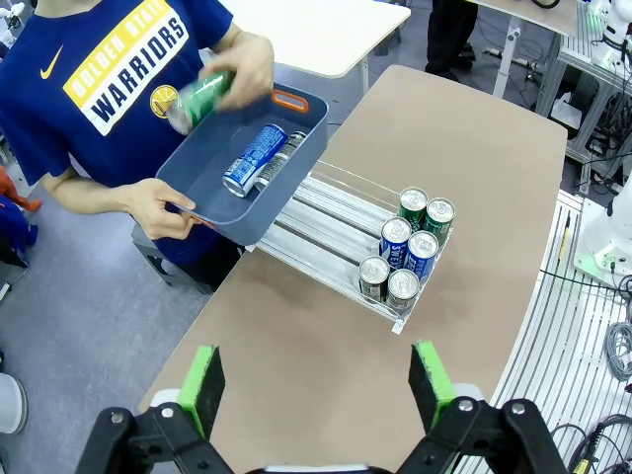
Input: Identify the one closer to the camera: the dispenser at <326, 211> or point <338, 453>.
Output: Point <338, 453>
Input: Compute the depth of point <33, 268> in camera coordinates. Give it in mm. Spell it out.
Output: One thousand nine hundred eighty-five millimetres
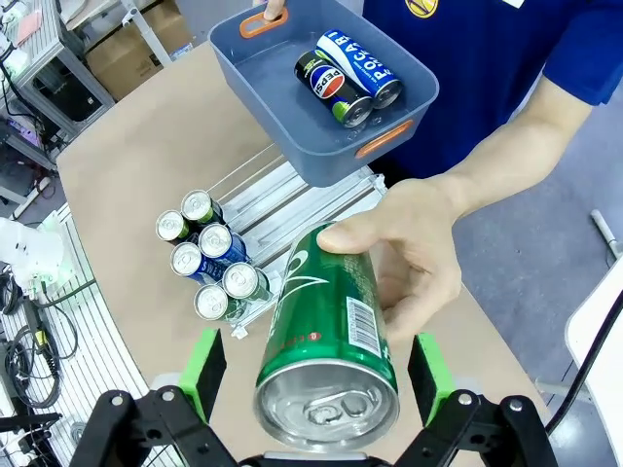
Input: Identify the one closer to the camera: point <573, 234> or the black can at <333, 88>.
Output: The black can at <333, 88>
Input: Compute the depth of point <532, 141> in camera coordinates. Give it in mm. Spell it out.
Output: Three hundred twenty-six millimetres
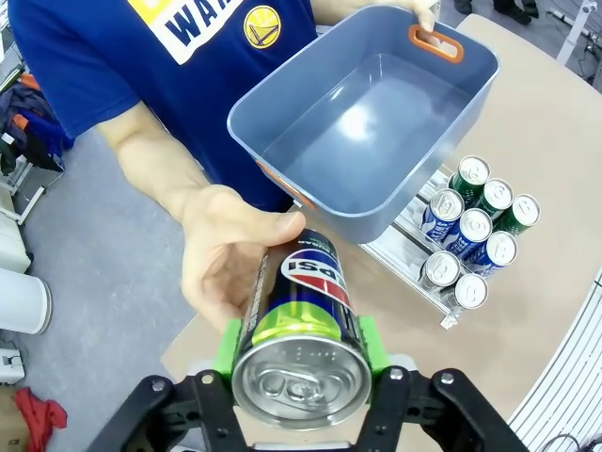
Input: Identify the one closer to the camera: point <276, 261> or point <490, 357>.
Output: Point <276, 261>
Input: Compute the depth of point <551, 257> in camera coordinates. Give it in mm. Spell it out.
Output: Five hundred thirty-eight millimetres
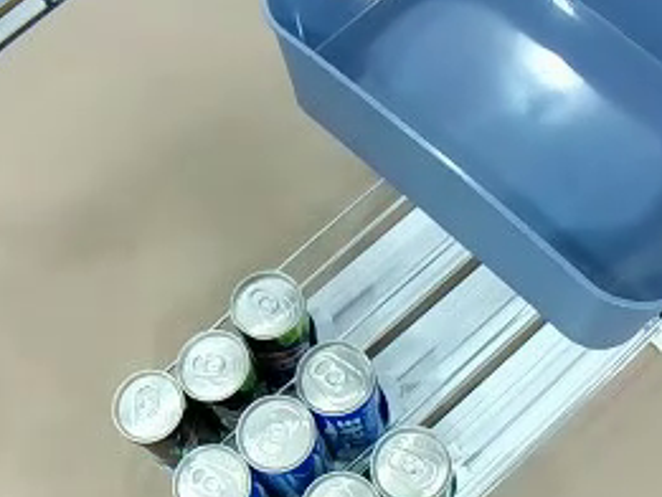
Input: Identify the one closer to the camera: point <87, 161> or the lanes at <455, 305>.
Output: The lanes at <455, 305>
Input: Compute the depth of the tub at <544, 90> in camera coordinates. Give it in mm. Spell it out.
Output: Five hundred sixty millimetres
